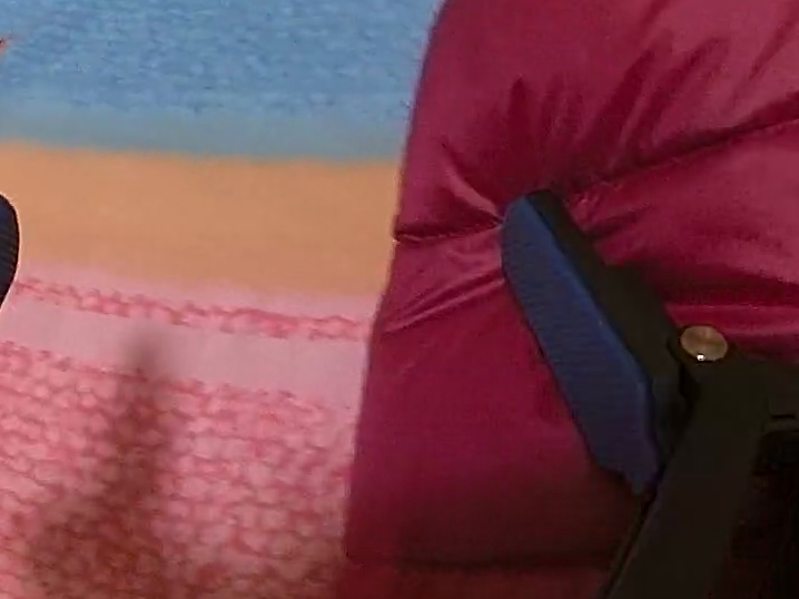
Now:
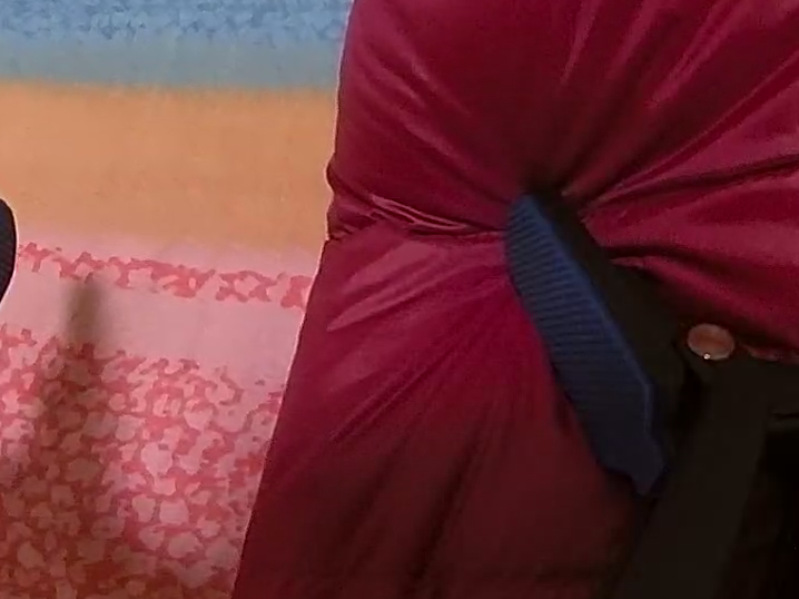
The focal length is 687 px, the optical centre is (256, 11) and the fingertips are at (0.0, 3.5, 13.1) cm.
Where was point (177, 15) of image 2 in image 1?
[261, 94]
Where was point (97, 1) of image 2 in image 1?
[186, 80]
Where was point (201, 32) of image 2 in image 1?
[284, 110]
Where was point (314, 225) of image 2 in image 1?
[384, 271]
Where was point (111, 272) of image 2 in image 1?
[214, 319]
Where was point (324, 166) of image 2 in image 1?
[391, 219]
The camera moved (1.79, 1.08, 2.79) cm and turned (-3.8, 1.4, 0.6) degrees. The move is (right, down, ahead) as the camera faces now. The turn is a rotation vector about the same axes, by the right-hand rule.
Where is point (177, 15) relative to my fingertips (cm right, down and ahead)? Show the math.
In image 1: (261, 94)
Lens distortion: small
With the camera's turn undone = (261, 94) rotated by (3.8, -1.4, -0.6) degrees = (245, 48)
Disparity in x = 245 − 177 = 68 px
Pixels from centre = 245 − 256 = -11 px
Depth = (focal length × move right − pixels from centre × move ahead) / disparity = (687 × 1.79 − (-11) × 2.79) / 68 = (1229.73 − (-30.69)) / 68 = 1260.42 / 68 = 18.5 cm
Right of the camera = (x − centre x) × depth / focal length = (177 − 256) × 18.5 / 687 = -2.1 cm
Down from the camera = (y − centre y) × depth / focal length = (15 − 11) × 18.5 / 687 = 0.1 cm
Offset = (right, down, depth) − fingertips = (-2.1, 0.1, 18.5) − (0.0, 3.5, 13.1) = (-2.1, -3.4, 5.4) cm
Would closing now pinch that exact spot? no
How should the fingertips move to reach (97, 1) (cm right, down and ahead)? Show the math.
In image 1: (186, 80)
Lens distortion: small
With the camera's turn undone = (186, 80) rotated by (3.8, -1.4, -0.6) degrees = (170, 35)
Disparity in x = 170 − 97 = 73 px
Pixels from centre = 170 − 256 = -86 px
Depth = (focal length × move right − pixels from centre × move ahead) / disparity = (687 × 1.79 − (-86) × 2.79) / 73 = (1229.73 − (-239.94)) / 73 = 1469.67 / 73 = 20.1 cm
Right of the camera = (x − centre x) × depth / focal length = (97 − 256) × 20.1 / 687 = -4.7 cm
Down from the camera = (y − centre y) × depth / focal length = (1 − 11) × 20.1 / 687 = -0.3 cm
Offset = (right, down, depth) − fingertips = (-4.7, -0.3, 20.1) − (0.0, 3.5, 13.1) = (-4.7, -3.8, 7.0) cm
Would closing now pinch that exact spot? no
